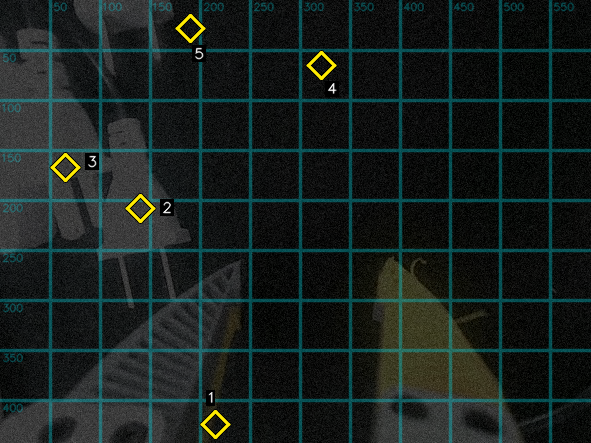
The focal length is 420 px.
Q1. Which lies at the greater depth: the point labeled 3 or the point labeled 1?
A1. point labeled 1

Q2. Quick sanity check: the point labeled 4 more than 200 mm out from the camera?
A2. No.

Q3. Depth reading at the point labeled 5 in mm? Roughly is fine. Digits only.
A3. 125

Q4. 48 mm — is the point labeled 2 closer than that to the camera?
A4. No.

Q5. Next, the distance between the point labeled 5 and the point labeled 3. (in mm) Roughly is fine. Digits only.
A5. 55

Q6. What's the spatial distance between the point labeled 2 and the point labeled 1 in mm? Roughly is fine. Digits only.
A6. 71

